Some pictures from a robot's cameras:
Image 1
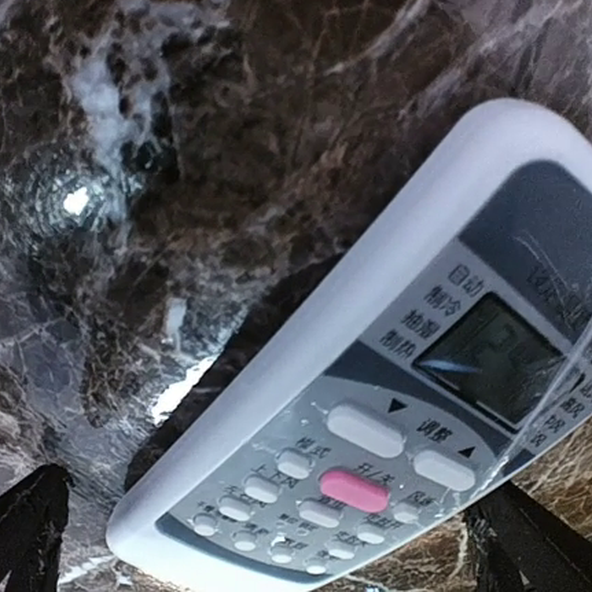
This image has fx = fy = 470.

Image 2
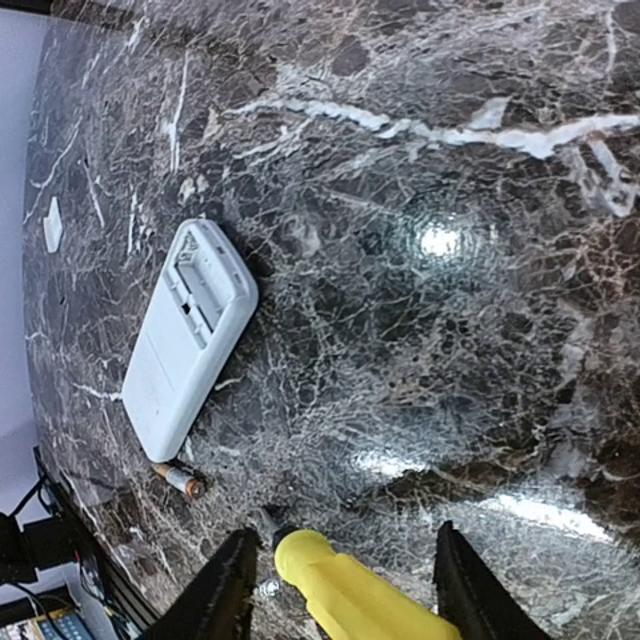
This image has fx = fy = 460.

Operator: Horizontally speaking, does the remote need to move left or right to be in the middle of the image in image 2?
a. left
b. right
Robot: b. right
